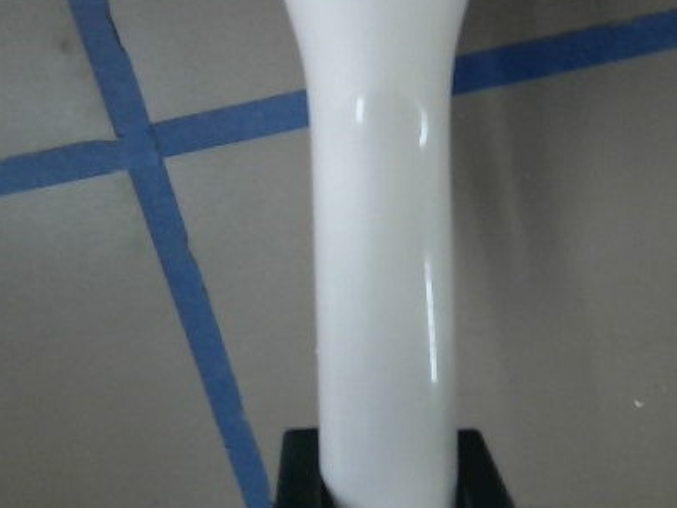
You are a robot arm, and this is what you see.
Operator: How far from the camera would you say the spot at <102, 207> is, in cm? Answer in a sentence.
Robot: The spot at <102, 207> is at a depth of 21.0 centimeters.
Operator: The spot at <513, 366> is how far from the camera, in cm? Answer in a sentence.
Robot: The depth of the spot at <513, 366> is 23.8 centimeters.
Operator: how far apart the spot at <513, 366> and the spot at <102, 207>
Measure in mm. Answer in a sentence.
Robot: The distance from the spot at <513, 366> to the spot at <102, 207> is 128 millimeters.
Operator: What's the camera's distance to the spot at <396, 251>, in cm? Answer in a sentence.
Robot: The estimated depth of the spot at <396, 251> from the camera is 12.6 centimeters.
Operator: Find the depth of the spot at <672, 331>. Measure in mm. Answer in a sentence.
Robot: The range from the camera to the spot at <672, 331> is 233 millimeters.
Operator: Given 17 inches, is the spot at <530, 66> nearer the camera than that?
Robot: yes
